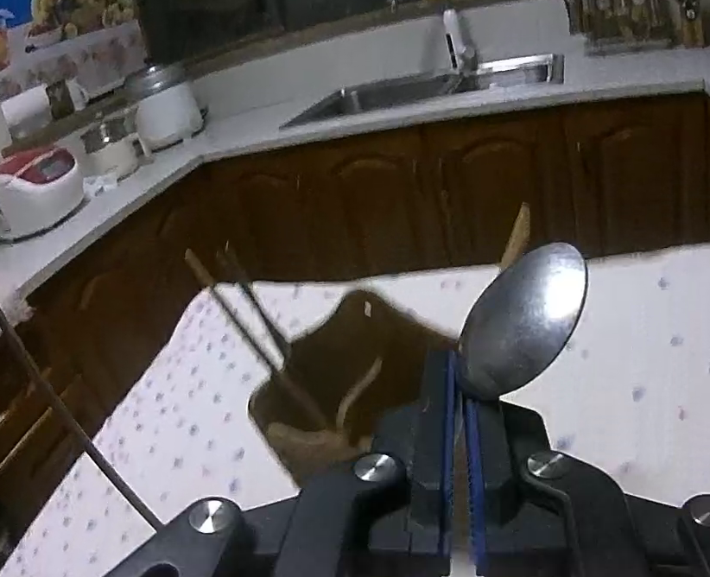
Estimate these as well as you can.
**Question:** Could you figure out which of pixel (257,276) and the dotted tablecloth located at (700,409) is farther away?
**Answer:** Pixel (257,276), by depth.

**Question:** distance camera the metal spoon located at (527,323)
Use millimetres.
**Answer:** It's about 97 mm away.

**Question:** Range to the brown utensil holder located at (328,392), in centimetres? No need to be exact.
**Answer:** 40 cm or so.

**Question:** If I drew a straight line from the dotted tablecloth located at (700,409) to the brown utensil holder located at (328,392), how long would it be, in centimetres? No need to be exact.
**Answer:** Estimated: 31 cm.

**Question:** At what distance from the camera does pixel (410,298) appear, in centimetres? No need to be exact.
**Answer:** Close to 64 cm.

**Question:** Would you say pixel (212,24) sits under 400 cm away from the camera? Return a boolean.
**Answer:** true

